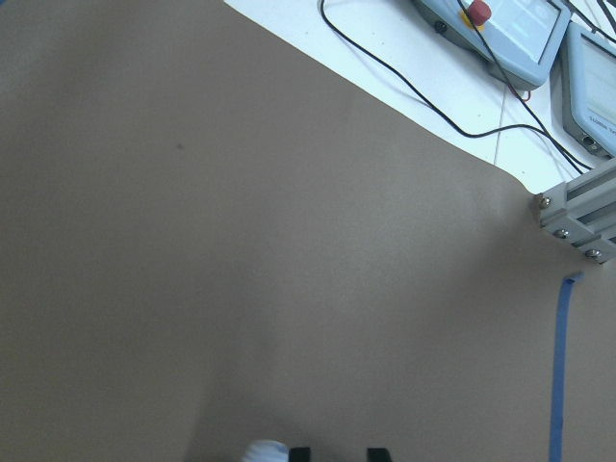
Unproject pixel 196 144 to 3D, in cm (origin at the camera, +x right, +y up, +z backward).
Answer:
(-6.2, 5.0, -25.0)

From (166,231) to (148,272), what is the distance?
2.3 centimetres

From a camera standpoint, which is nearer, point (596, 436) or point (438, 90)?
point (596, 436)

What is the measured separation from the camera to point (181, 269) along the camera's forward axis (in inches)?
8.67

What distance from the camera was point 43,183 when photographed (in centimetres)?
20.9

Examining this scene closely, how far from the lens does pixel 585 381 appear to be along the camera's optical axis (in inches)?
11.83

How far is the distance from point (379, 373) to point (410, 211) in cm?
10.9

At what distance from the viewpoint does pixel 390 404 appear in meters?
0.24

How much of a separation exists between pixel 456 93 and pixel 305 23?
0.20m

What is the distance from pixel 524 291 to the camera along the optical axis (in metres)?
0.31

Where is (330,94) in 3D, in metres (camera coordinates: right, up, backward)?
(0.015, 0.095, -0.306)

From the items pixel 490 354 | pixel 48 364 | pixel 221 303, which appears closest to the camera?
pixel 48 364

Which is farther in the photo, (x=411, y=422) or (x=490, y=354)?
(x=490, y=354)

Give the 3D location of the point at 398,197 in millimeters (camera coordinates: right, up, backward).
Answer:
(60, 24, -295)

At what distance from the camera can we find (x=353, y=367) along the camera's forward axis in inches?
9.34

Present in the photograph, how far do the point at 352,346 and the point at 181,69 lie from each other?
18.7 cm

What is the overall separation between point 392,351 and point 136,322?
136 mm

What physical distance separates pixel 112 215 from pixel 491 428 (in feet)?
0.78

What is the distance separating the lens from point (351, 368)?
237mm

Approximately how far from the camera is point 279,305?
234 millimetres

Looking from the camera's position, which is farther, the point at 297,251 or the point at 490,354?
the point at 490,354

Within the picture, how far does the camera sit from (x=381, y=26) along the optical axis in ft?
1.75

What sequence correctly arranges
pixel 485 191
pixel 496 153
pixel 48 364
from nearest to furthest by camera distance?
pixel 48 364, pixel 485 191, pixel 496 153
